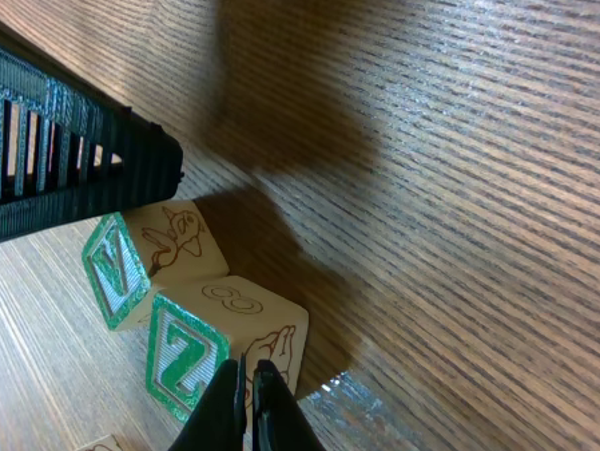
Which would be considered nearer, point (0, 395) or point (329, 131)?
point (329, 131)

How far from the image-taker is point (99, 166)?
10.9 centimetres

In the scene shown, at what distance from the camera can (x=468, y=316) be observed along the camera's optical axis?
0.096m

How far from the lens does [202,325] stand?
10.0 centimetres

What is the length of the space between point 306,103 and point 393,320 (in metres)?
0.059

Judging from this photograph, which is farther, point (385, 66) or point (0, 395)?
point (0, 395)

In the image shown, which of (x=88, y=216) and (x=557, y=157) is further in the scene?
(x=88, y=216)

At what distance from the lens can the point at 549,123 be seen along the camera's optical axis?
0.085 meters

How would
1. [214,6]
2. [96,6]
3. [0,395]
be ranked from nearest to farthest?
1. [214,6]
2. [96,6]
3. [0,395]

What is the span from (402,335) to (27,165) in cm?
9.7

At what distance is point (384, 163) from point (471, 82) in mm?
24

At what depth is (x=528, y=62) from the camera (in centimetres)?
8.6

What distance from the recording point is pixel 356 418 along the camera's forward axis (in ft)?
0.370

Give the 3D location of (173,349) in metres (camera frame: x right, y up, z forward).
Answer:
(-0.033, -0.032, 0.108)

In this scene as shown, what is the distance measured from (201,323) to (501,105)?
7.9 cm

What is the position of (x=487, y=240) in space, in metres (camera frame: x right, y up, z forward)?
(0.037, -0.003, 0.092)

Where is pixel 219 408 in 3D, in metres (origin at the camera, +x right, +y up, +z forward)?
(-0.013, -0.029, 0.068)

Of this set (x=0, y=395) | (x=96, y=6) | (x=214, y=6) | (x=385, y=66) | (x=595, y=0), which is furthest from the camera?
(x=0, y=395)

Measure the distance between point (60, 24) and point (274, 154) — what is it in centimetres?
14.5

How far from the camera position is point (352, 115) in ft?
0.353

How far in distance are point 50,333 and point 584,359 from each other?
231 millimetres

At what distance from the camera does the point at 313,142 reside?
114mm

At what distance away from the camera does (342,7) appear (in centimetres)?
10.7
